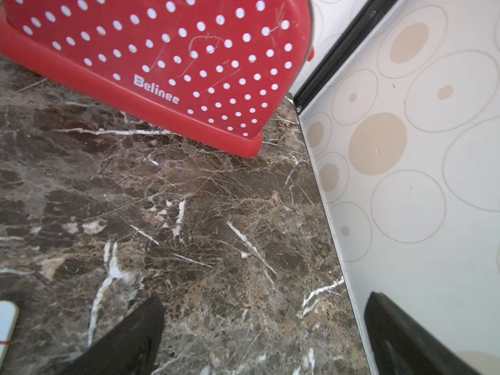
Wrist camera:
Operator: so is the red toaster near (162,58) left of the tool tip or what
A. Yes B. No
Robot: A
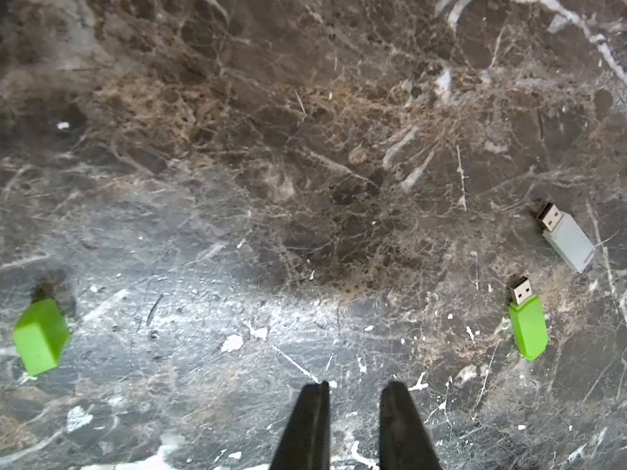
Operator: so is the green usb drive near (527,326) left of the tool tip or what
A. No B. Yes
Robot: A
